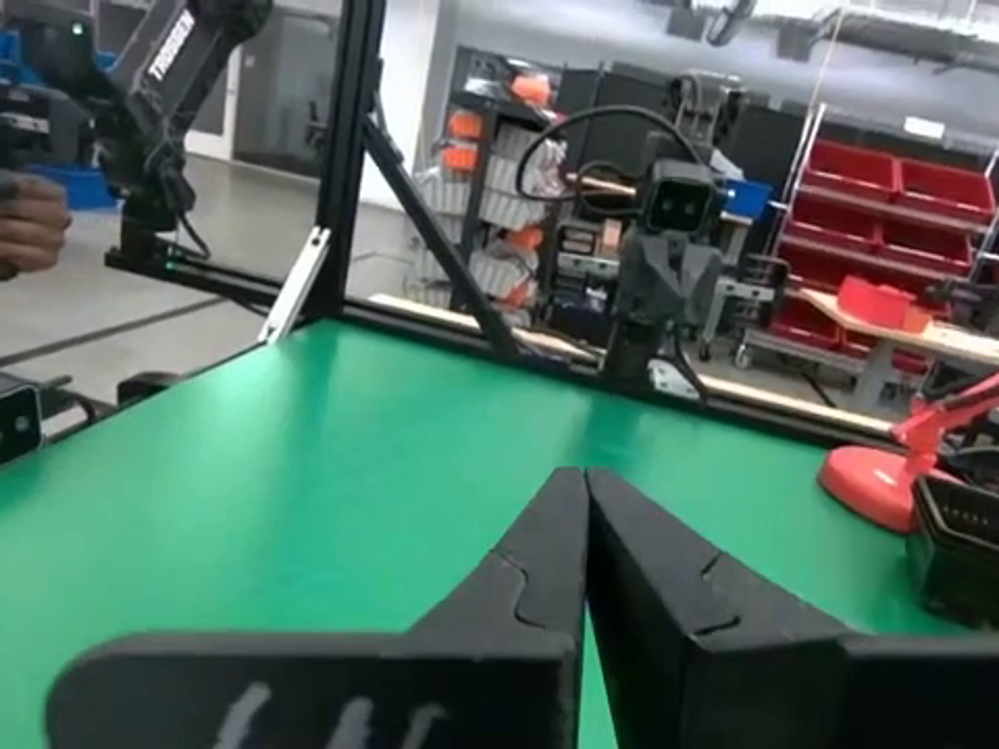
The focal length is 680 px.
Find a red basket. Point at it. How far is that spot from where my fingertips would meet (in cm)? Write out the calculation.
Where the fingertips would meet: pixel (577, 492), depth ≈ 10.9 cm
Red basket: pixel (943, 190), depth ≈ 359.3 cm
Ahead = object depth - fingertip depth = 359.3 - 10.9 = 348.4 cm
Right of the fingertips ≈ 231.0 cm
Down from the fingertips ≈ -102.5 cm
Straight-line distance = √(ahead² + right² + down²) = √(348.4² + 231.0² + (-102.5)²) = 430.4 cm
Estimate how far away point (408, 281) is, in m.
2.784
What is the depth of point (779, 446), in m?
0.693
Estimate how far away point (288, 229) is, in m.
4.376
